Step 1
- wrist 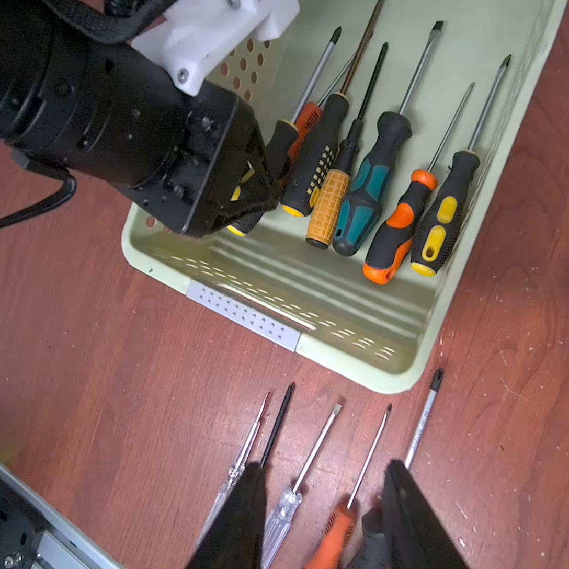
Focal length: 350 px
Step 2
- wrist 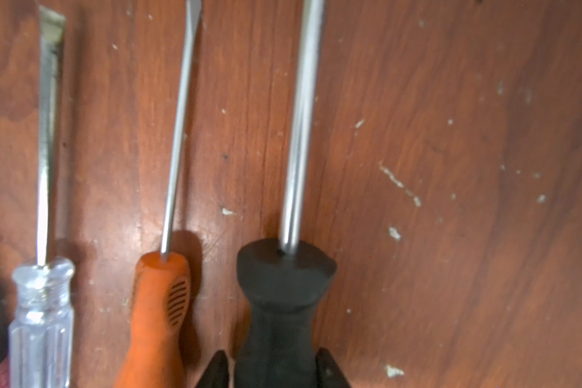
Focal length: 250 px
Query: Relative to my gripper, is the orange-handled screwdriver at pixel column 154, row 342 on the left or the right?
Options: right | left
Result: left
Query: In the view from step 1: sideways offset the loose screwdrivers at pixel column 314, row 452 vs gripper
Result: 1.4 centimeters to the left.
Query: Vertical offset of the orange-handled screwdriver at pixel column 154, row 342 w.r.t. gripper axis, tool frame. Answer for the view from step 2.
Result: 1.9 centimeters up.
